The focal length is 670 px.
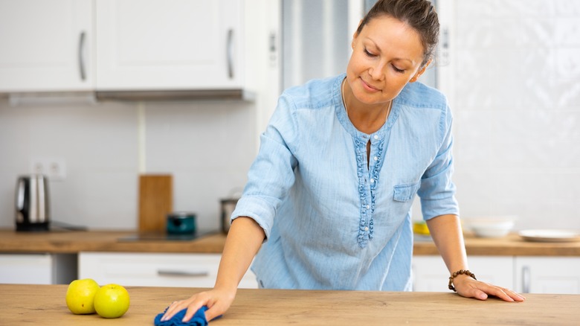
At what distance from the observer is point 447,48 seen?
2.90 meters

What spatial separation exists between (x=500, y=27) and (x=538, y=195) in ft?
2.55

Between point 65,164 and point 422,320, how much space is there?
2469 millimetres

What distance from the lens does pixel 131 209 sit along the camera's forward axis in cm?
326

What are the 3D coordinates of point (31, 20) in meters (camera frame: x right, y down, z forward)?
(-1.14, -0.63, 2.94)

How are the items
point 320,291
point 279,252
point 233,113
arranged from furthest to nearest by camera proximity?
point 233,113
point 279,252
point 320,291

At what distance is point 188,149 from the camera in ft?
10.6

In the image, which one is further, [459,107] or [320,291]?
[459,107]

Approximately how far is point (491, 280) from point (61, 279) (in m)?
1.72

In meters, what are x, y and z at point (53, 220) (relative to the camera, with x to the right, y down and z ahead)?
(-1.17, 0.28, 3.30)

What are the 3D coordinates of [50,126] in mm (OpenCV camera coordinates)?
(-1189, -183, 3314)

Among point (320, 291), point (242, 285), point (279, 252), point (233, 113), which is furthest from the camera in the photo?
point (233, 113)

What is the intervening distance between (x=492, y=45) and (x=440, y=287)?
3.77 ft

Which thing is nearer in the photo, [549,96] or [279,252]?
[279,252]

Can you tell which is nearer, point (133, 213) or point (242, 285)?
point (242, 285)

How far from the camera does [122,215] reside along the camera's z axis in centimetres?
327

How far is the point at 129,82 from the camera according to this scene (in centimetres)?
287

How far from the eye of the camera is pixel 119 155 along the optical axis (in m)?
3.26

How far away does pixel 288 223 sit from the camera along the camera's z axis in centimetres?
177

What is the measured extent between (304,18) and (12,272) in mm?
1652

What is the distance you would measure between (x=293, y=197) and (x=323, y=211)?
5.7 inches

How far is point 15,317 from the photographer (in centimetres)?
130

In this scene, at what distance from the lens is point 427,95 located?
166 centimetres
